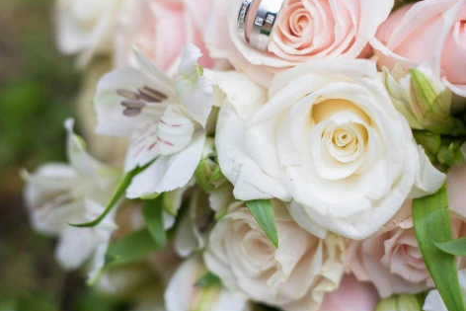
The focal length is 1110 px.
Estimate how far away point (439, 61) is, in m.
0.303
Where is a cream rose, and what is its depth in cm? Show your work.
Position in the image: (326, 149)
Opposite edges: (217, 123), (442, 179)
Apparent size = √((442 - 217)² + (179 - 123)²) = 232 px
Real size ≈ 6.4 cm
Distance = focal length × real size / apparent size = 1110 × 6.4 / 232 = 30.6 cm
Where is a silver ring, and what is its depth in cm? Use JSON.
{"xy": [268, 14], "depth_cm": 31.2}
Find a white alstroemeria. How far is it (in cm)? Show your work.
Position in the image: (157, 120)
Opposite edges: (149, 61), (159, 192)
Apparent size = √((159 - 149)² + (192 - 61)²) = 131 px
Real size ≈ 3.9 cm
Distance = focal length × real size / apparent size = 1110 × 3.9 / 131 = 33.0 cm
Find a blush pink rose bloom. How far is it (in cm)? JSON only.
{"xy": [304, 9], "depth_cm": 31.8}
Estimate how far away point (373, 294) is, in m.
0.344
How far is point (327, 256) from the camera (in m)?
0.330
